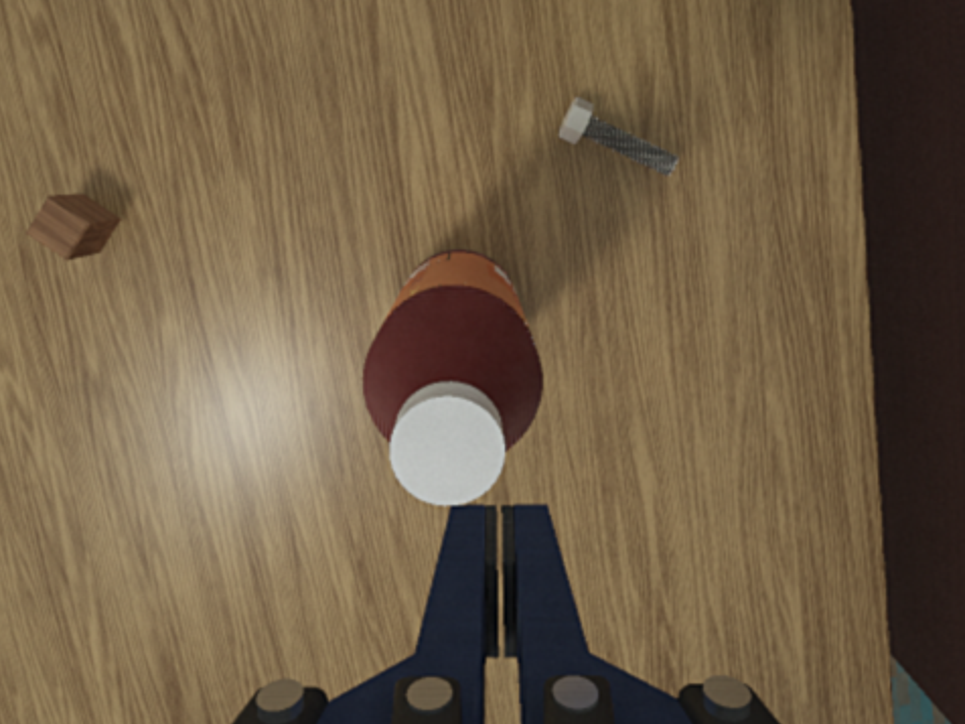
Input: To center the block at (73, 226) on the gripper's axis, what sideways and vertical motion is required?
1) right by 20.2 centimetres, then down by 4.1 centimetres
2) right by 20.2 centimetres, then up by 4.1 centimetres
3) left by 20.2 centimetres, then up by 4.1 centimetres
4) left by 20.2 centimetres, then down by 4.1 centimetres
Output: 3) left by 20.2 centimetres, then up by 4.1 centimetres
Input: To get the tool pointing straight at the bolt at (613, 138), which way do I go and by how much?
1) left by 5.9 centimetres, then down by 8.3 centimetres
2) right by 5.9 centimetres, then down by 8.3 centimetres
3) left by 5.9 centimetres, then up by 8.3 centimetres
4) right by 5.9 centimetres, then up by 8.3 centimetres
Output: 4) right by 5.9 centimetres, then up by 8.3 centimetres
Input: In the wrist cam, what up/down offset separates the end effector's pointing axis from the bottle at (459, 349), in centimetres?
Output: up by 1.2 centimetres
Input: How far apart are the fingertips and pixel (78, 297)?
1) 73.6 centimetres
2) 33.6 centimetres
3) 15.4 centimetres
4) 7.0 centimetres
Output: 2) 33.6 centimetres
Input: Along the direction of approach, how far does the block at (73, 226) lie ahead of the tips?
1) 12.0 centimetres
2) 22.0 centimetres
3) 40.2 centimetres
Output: 2) 22.0 centimetres
